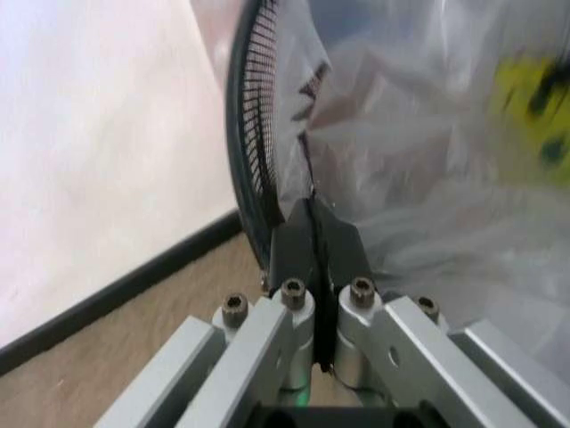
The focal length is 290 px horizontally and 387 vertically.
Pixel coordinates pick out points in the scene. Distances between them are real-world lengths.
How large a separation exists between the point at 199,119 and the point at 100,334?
1.248 ft

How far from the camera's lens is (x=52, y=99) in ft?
1.115

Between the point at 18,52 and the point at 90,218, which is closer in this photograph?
the point at 18,52

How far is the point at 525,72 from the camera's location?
19.6cm

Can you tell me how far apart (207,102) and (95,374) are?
0.419 m

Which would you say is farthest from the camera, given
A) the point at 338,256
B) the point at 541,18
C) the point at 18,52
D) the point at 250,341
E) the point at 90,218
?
the point at 90,218

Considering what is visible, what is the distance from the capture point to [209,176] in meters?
0.484

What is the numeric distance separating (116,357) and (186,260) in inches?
6.92

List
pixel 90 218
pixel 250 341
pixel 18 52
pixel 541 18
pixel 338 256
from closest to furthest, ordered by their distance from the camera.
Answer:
pixel 250 341 < pixel 338 256 < pixel 541 18 < pixel 18 52 < pixel 90 218

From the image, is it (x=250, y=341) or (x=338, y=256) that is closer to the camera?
(x=250, y=341)

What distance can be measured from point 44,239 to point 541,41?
596 mm

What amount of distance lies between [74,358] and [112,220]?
24.3 centimetres

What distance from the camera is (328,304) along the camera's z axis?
98 millimetres

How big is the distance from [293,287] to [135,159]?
0.399m

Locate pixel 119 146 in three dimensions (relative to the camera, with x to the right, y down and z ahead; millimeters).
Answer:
(-229, -71, 400)

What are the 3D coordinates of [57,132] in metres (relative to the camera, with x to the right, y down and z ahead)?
(-0.287, -0.078, 0.361)

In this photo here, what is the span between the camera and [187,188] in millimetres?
479

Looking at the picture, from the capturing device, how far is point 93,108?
361 millimetres

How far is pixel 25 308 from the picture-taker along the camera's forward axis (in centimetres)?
49.1

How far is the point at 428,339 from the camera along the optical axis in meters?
0.070

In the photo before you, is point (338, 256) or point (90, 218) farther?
point (90, 218)

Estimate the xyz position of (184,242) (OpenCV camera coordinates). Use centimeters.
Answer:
(-18.6, 3.8, 54.1)

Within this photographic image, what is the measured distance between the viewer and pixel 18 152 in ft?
1.172
